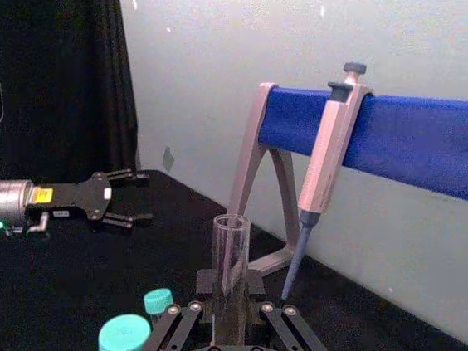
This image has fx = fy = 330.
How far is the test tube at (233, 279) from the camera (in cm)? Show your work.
Real size ≈ 1.3 cm
Edge pixels: (215, 279), (246, 280)
Size in the image = √((246 − 215)² + (280 − 279)²) = 31 px
Distance = focal length × real size / size in the image = 330 × 1.3 / 31 = 13.8 cm
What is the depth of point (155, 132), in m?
0.95
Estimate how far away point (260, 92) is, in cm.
39.6
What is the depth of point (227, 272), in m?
0.14
